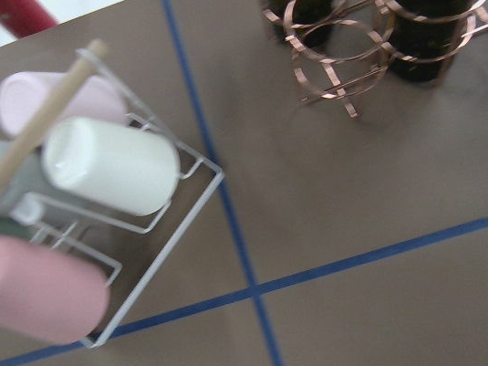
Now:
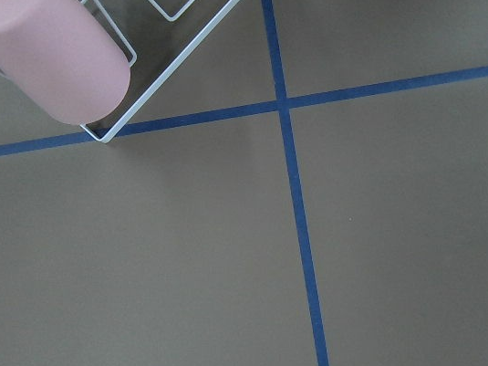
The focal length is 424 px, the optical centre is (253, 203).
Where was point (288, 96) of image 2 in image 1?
[259, 283]
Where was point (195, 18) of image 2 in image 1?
[171, 225]
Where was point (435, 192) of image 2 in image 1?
[415, 362]
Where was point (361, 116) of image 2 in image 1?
[329, 293]
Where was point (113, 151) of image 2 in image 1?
[108, 353]
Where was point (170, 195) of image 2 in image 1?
out of view
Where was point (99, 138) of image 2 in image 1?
[94, 342]
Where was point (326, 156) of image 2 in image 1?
[301, 337]
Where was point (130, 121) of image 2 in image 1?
[121, 323]
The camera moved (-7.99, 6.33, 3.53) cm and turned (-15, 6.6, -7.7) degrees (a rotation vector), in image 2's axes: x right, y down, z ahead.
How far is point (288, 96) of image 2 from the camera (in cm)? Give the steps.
Match in image 1: (259, 283)
Lens distortion: small
Corrected for the turn = (259, 283) rotated by (15, -6.6, 7.7) degrees = (207, 168)
Disparity in x = 207 - 288 = -81 px
Pixels from centre = 207 - 253 = -46 px
Depth = (focal length × move right - pixels from centre × move ahead) / disparity = (424 × (-7.99) - (-46) × 3.53) / (-81) = (-3387.76 - (-162.38)) / (-81) = -3225.38 / (-81) = 39.8 cm
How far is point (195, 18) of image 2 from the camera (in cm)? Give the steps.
Match in image 1: (171, 225)
Lens distortion: small
Corrected for the turn = (171, 225) rotated by (15, -6.6, 7.7) degrees = (121, 96)
Disparity in y = 96 - 18 = 78 px
Pixels from centre = 96 - 203 = -107 px
Depth = (focal length × move down - pixels from centre × move ahead) / disparity = (424 × 6.33 - (-107) × 3.53) / 78 = (2683.92 - (-377.71)) / 78 = 3061.63 / 78 = 39.3 cm
